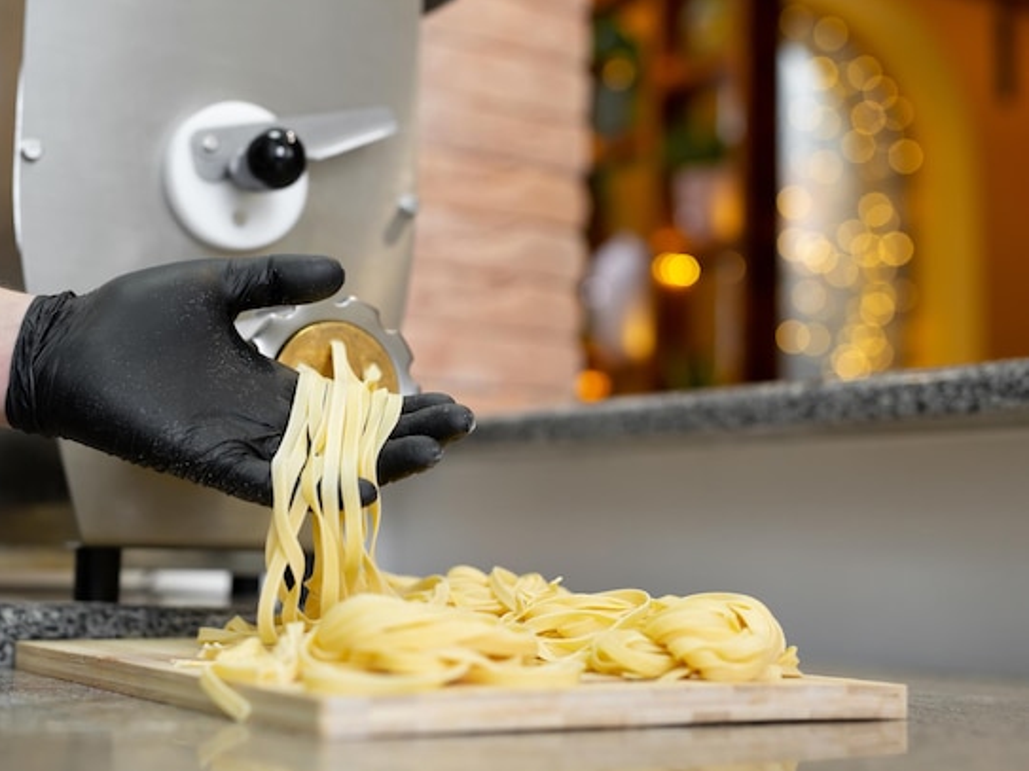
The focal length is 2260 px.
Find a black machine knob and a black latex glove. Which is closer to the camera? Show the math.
Black machine knob: at (270, 161), depth ~ 107.4 cm
Black latex glove: at (192, 374), depth ~ 97.3 cm
Depths: 97.3 < 107.4
Answer: black latex glove
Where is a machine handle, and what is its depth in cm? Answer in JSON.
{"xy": [306, 133], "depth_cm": 113.3}
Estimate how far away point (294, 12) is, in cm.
115.5
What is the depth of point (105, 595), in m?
1.145
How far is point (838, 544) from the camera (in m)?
1.321
